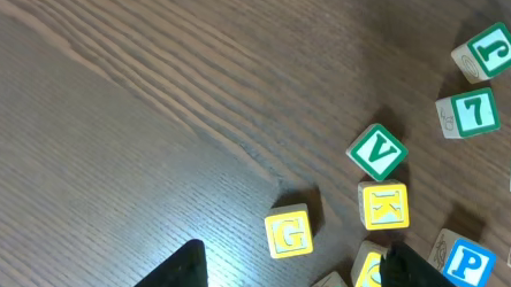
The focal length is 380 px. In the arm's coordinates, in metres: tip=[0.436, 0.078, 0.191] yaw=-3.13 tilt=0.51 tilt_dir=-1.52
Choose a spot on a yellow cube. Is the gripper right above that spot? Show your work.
Yellow cube: pixel (287, 219)
Spot straight below the gripper: (294, 185)
Offset right in the picture ≈ -0.004 m
Offset up in the picture ≈ -0.021 m
Picture right, in the arm's axes = (cos(yaw), sin(yaw)) = (cos(-3.13), sin(-3.13)) = (-1.000, -0.012)
Picture up, in the arm's axes = (-sin(yaw), cos(yaw)) = (0.012, -1.000)
Move = offset right × picture right + offset up × picture up = -0.004 × (-1.000, -0.012) + (-0.021) × (0.012, -1.000) = (0.004, 0.021) m
New position = tip + move = (0.436, 0.078) + (0.004, 0.021) = (0.440, 0.099) m
Length of the move = √(0.004² + 0.021²) = 0.021 m
Lined up (within 0.02 m)? 0.021 ≥ 0.02, so no
